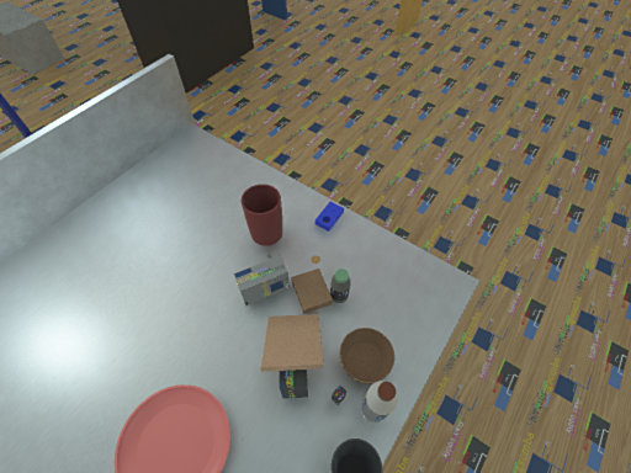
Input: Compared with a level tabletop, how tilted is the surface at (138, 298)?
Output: 0 deg
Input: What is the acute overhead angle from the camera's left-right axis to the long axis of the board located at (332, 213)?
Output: 57 deg
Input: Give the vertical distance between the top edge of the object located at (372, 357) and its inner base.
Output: 4.9 cm
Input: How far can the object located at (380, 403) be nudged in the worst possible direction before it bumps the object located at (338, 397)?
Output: 3.5 cm
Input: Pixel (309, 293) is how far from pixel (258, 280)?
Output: 12.9 cm
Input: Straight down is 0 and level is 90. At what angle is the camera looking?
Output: 34 deg
